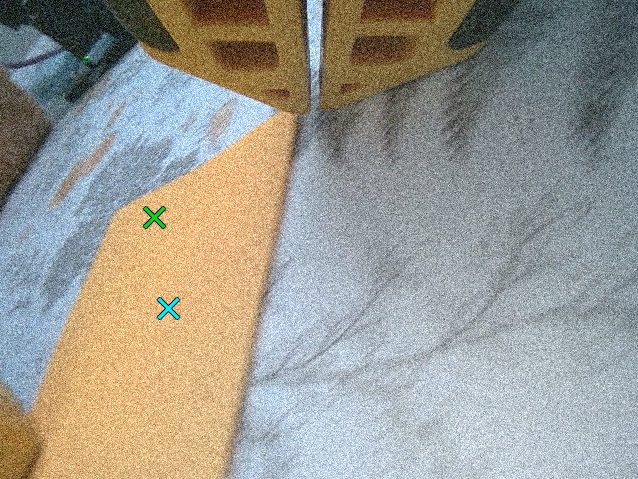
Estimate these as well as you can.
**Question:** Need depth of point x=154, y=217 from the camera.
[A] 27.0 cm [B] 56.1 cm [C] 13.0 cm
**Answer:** [C]

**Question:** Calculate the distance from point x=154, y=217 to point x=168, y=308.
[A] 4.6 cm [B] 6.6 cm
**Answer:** [A]

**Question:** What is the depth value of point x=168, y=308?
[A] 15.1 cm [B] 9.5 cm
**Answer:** [B]

